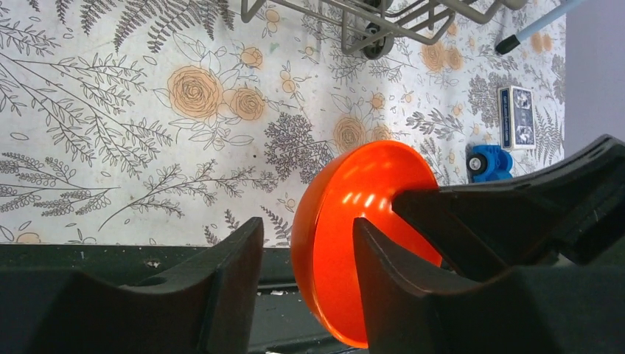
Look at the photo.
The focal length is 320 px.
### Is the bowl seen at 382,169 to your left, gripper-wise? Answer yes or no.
No.

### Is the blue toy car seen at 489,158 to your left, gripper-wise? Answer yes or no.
No.

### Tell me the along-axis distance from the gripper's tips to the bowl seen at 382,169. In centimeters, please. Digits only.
5.2

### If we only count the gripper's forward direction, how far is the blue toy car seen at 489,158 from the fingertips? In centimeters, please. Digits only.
18.6

